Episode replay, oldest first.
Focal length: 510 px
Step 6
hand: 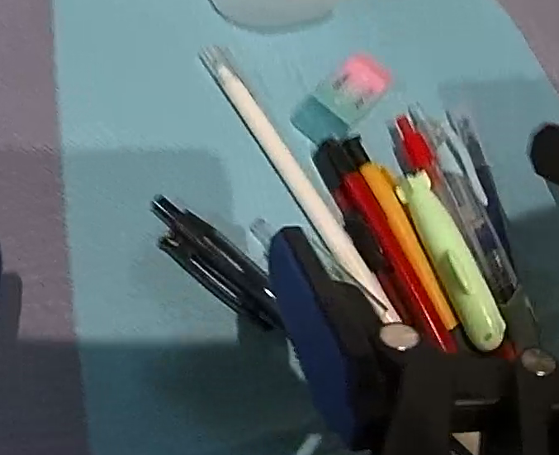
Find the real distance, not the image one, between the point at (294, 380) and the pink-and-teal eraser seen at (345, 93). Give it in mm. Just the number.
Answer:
107
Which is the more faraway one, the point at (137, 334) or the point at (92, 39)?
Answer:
point at (92, 39)
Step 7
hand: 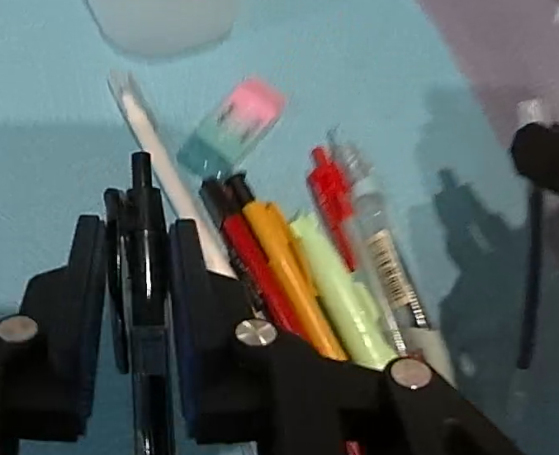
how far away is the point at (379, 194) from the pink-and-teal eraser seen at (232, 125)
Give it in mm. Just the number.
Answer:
67
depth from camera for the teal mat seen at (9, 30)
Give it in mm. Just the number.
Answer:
188
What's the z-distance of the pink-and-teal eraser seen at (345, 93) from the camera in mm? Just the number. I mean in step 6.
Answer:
192
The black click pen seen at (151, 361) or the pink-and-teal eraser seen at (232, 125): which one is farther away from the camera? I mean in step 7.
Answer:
pink-and-teal eraser
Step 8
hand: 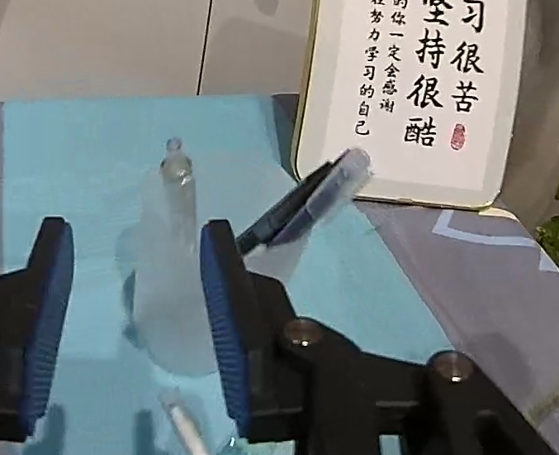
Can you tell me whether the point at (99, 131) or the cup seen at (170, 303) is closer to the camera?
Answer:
cup seen at (170, 303)
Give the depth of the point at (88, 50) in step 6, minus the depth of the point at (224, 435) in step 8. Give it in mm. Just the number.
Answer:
-51
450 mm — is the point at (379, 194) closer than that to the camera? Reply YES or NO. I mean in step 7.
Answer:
YES
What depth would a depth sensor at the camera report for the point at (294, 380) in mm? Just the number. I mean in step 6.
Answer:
155
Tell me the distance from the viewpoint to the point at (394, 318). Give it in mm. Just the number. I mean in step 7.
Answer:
184
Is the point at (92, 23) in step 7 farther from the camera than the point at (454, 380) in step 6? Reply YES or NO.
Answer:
YES
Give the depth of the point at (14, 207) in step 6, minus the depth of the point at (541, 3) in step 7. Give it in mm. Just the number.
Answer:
-159
